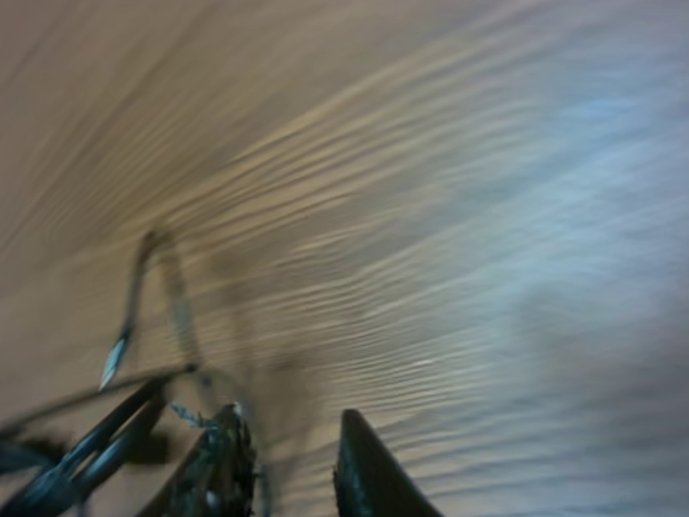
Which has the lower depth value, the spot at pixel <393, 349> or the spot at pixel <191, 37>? the spot at pixel <393, 349>
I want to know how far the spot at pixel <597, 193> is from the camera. 0.190 m
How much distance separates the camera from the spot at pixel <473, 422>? 0.214 m
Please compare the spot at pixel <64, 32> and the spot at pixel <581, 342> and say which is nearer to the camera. the spot at pixel <581, 342>
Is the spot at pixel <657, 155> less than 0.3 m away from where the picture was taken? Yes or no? yes
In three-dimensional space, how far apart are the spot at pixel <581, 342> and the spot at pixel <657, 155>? 0.074 m
